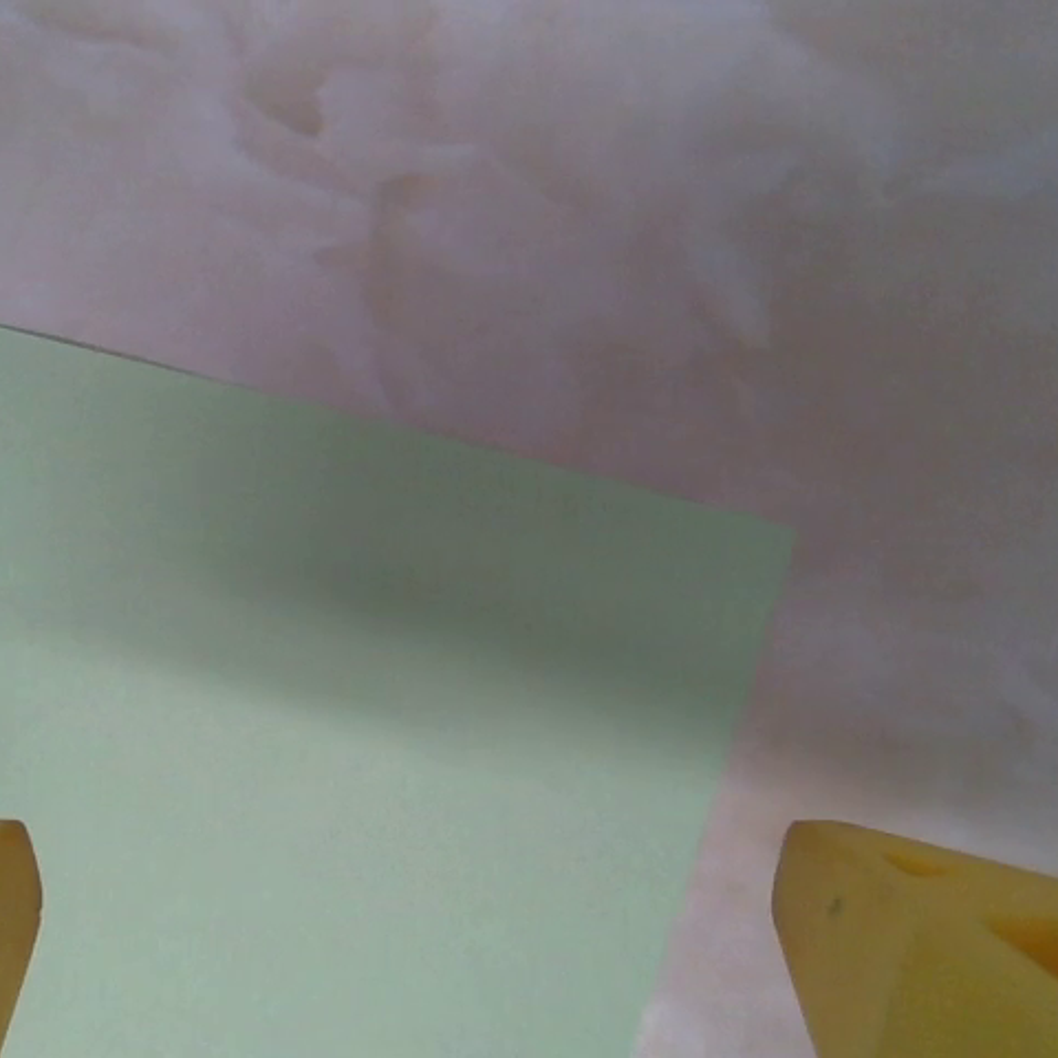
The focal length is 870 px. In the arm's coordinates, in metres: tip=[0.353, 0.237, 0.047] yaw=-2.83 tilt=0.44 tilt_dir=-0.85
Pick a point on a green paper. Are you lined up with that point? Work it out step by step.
Green paper: at (351, 710)
Spot straight below the gripper: (454, 761)
Offset right in the picture: about -0.017 m
Offset up in the picture: about 0.007 m
Picture right, in the arm's axes = (cos(yaw), sin(yaw)) = (cos(-2.83), sin(-2.83)) = (-0.952, -0.307)
Picture up, in the arm's axes = (-sin(yaw), cos(yaw)) = (0.307, -0.952)
Move = offset right * picture right + offset up * picture up = -0.017 * (-0.952, -0.307) + 0.007 * (0.307, -0.952) = (0.018, -0.001) m
Target = tip + move = (0.353, 0.237) + (0.018, -0.001) = (0.371, 0.236) m
Distance to move = sqrt(0.018^2 + (-0.001)^2) = 0.018 m
Lined up (within 0.02 m)? 0.018 < 0.02, so yes
